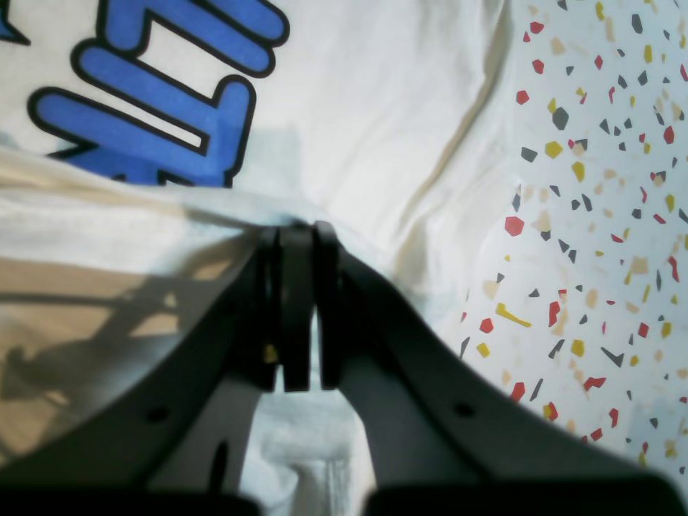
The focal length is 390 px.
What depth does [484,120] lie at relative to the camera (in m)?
0.24

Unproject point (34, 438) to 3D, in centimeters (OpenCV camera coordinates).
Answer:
(-10.2, 5.9, 11.9)

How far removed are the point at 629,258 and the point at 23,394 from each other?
355 mm

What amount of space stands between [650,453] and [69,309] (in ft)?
1.24

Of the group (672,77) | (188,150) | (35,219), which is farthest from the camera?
(672,77)

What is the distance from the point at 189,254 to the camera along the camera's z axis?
13.9 centimetres

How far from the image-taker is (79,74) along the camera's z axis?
0.15 m

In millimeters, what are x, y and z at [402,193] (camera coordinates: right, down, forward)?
(31, -35, 217)

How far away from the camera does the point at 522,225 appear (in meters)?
0.25

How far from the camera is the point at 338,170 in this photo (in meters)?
0.20

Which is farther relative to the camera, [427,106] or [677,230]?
[677,230]

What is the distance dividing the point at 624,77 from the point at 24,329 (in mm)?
382

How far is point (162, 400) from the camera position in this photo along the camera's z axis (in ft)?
0.19

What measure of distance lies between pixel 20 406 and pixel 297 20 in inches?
7.90

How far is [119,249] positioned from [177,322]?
3.2 centimetres

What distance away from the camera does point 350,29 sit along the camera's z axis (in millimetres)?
206

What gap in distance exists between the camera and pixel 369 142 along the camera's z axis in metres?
0.21

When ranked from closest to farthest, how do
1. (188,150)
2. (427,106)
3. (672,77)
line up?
1. (188,150)
2. (427,106)
3. (672,77)

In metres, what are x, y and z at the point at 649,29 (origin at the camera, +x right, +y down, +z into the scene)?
(0.225, -0.170, 0.309)

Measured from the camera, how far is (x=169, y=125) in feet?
0.54

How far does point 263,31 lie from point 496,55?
0.14 meters

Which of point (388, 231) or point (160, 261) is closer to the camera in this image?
point (160, 261)

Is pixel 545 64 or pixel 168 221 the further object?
pixel 545 64
